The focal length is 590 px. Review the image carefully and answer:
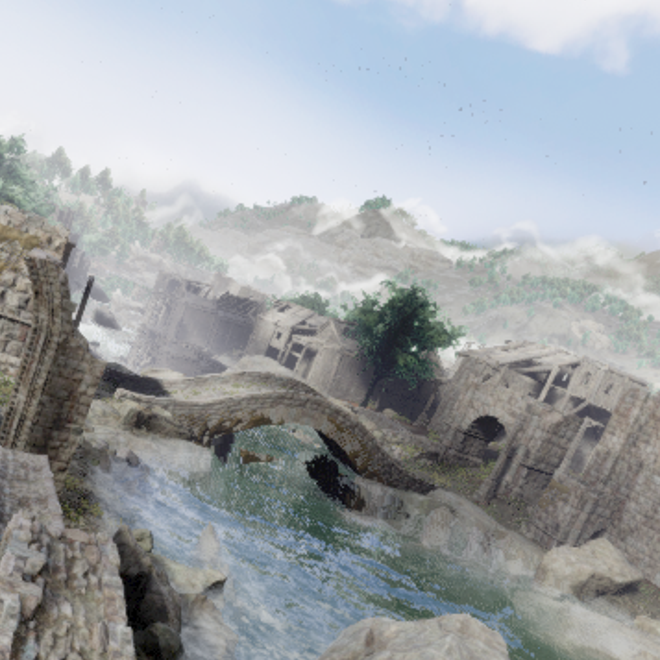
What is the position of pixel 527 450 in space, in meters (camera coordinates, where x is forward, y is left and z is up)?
(37.36, -11.83, -7.61)

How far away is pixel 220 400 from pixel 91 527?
1451cm

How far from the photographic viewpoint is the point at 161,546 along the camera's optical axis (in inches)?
630

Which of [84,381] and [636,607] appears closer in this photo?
[84,381]

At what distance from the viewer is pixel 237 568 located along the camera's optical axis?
54.1 ft

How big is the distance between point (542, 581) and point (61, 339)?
23921mm

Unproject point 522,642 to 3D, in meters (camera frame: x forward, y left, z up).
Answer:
(21.26, -6.87, -11.40)

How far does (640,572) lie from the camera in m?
27.5

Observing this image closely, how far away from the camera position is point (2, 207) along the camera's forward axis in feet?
68.3

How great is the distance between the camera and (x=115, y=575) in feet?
13.3

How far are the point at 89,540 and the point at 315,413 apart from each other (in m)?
26.5

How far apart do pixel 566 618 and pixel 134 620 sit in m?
18.9

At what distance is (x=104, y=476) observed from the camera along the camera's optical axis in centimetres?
1827

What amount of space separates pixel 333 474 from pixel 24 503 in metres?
28.6

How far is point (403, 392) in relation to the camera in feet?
226

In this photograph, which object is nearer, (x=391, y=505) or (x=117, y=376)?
(x=117, y=376)

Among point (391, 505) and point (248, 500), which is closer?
point (248, 500)

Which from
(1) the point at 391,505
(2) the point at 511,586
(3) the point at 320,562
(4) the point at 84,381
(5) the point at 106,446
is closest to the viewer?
(4) the point at 84,381

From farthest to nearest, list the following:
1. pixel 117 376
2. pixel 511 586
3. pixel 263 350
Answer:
pixel 263 350, pixel 117 376, pixel 511 586

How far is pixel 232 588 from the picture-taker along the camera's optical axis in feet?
49.9

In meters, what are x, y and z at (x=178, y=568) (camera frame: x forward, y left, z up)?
(13.43, 3.68, -5.83)

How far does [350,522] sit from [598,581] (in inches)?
436

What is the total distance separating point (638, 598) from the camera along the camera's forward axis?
2768cm
